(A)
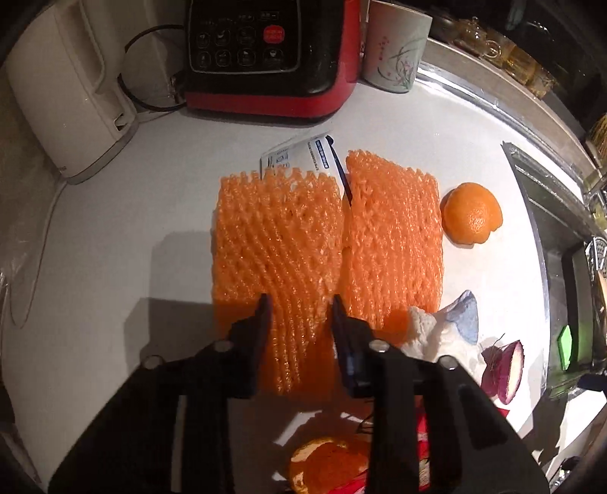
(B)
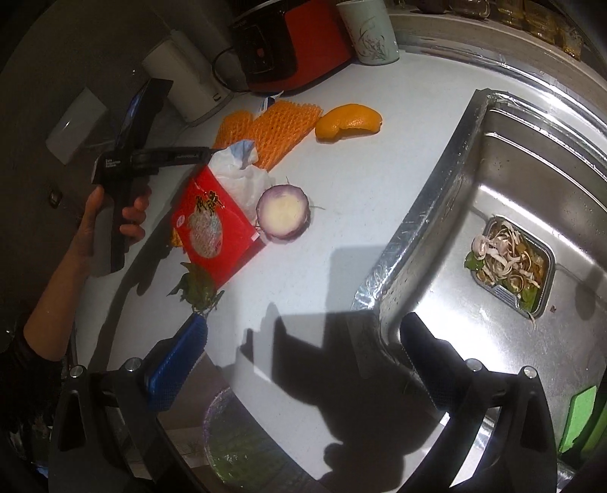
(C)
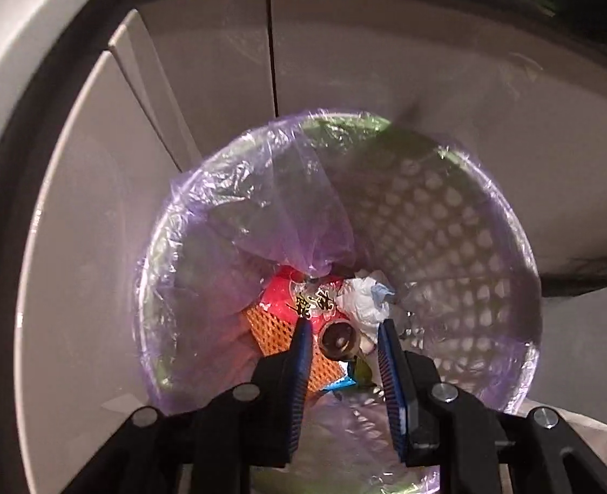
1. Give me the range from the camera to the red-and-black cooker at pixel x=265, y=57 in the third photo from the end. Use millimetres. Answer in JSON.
{"estimate_mm": 157}
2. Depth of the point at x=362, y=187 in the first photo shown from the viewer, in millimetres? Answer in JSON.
{"estimate_mm": 144}
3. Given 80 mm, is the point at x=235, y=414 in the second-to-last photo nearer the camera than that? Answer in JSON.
{"estimate": false}
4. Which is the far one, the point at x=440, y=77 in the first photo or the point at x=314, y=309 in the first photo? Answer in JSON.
{"estimate": "point at x=440, y=77 in the first photo"}
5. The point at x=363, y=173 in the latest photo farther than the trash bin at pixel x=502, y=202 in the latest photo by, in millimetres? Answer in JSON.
{"estimate_mm": 48}
